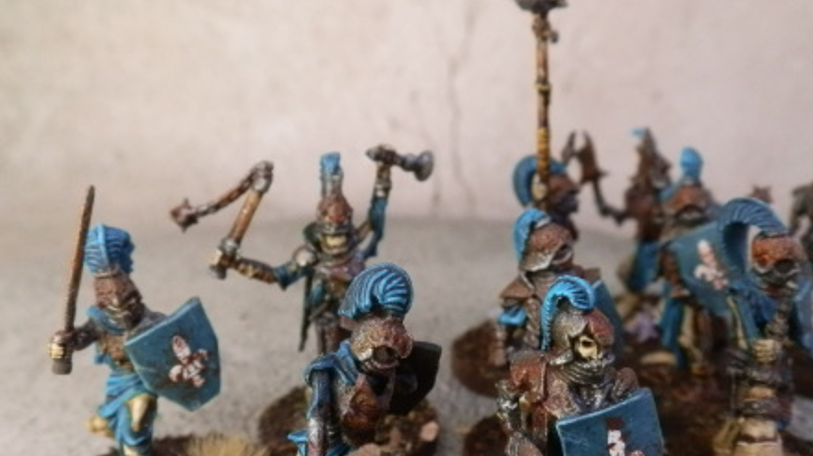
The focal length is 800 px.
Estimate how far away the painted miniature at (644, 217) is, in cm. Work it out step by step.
Endpoints: (649, 130), (626, 290)
Physical span: about 2.9 cm
Span in pixels = sqrt((649 - 626)^2 + (290 - 130)^2) = 162 px
Depth = focal length * physical span / span in pixels = 800 * 2.9 / 162 = 14.3 cm
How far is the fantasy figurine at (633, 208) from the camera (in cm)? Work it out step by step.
Endpoints: (648, 129), (626, 291)
Physical span: about 2.9 cm
Span in pixels = sqrt((648 - 626)^2 + (291 - 129)^2) = 163 px
Depth = focal length * physical span / span in pixels = 800 * 2.9 / 163 = 14.2 cm
